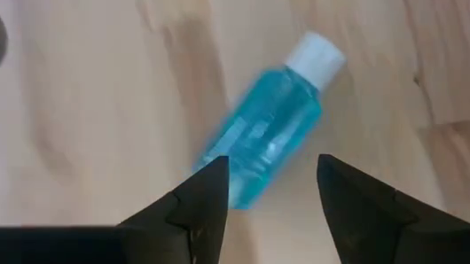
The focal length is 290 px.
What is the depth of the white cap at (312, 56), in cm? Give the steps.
Physical span ~ 2.3 cm
Edges: (298, 46), (336, 74)
Apparent span = sqrt((336 - 298)**2 + (74 - 46)**2) = 47 px
Depth = focal length * physical span / apparent span = 290 * 2.3 / 47 = 14.2 cm
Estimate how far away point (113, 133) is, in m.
0.17
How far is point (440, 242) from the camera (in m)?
0.05
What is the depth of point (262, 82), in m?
0.14
